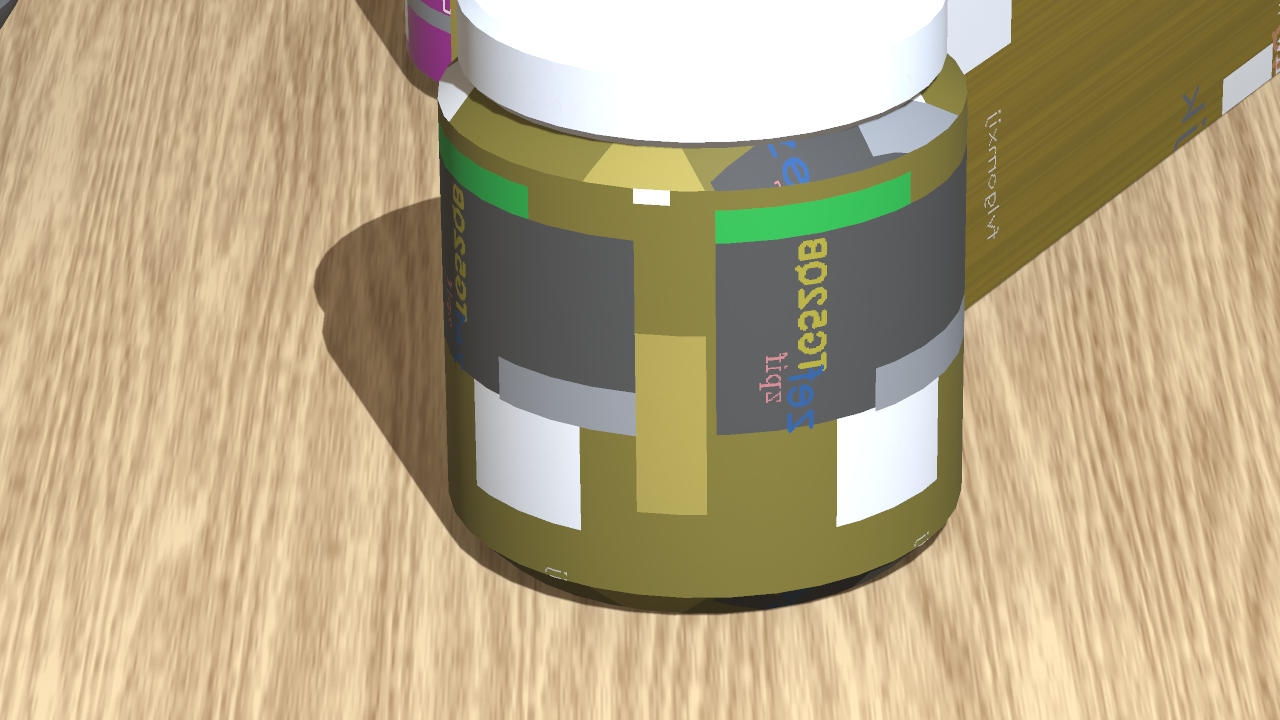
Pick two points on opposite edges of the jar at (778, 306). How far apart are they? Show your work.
Physical size ≈ 8.7 cm
Opposite edges: (443, 306), (963, 306)
Size in the image = 963 − 443 = 520 px
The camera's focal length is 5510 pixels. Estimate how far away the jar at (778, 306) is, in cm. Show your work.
Depth = focal length × physical size ÷ size in the image = 5510 × 8.7 ÷ 520 = 92.2 cm
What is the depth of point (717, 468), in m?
0.902
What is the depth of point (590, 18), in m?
0.896
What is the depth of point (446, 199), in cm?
91.8
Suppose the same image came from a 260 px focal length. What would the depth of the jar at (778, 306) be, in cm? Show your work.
Depth = focal length × physical size ÷ size in the image = 260 × 8.7 ÷ 520 = 4.3 cm
